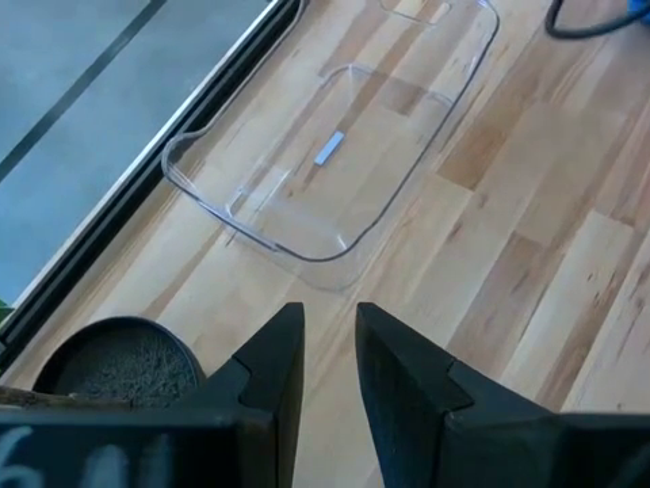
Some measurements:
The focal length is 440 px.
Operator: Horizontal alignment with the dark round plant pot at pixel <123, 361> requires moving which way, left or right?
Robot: left
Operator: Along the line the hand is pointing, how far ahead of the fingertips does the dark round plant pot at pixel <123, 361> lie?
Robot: 159 mm
